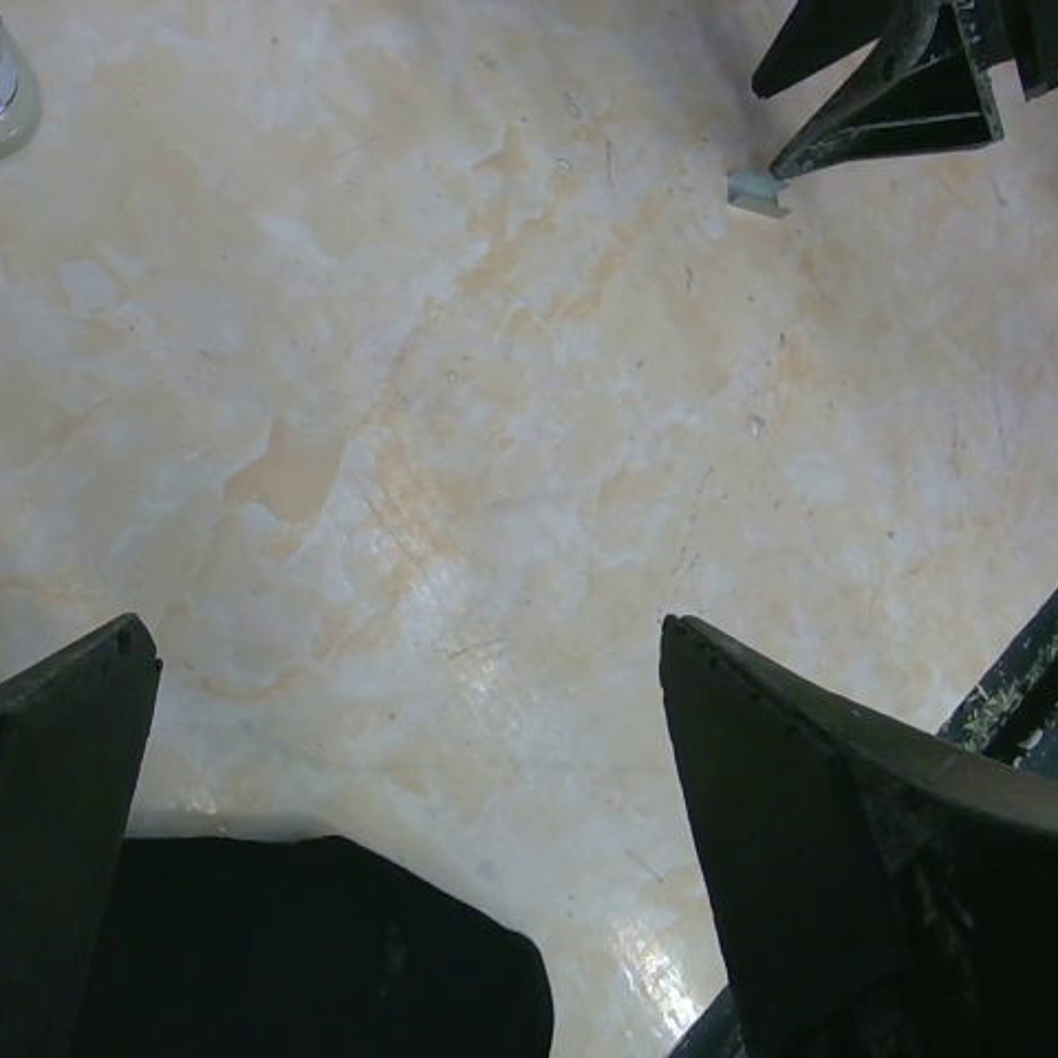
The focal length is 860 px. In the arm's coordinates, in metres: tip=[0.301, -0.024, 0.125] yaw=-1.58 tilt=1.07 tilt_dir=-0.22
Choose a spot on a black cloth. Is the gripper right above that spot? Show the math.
Black cloth: pixel (243, 948)
Where the gripper would land: (270, 653)
Offset right in the image ≈ -0.008 m
Offset up in the image ≈ -0.079 m
Image right, in the arm's axes = (cos(yaw), sin(yaw)) = (cos(-1.58), sin(-1.58)) = (-0.009, -1.000)
Image up, in the arm's axes = (-sin(yaw), cos(yaw)) = (1.000, -0.009)
Move = offset right * image right + offset up * image up = -0.008 * (-0.009, -1.000) + (-0.079) * (1.000, -0.009) = (-0.079, 0.009) m
Goal = tip + move = (0.301, -0.024) + (-0.079, 0.009) = (0.222, -0.015) m
Length of the move = sqrt((-0.079)^2 + 0.009^2) = 0.080 m
Lined up (within 0.02 m)? 0.080 >= 0.02, so no
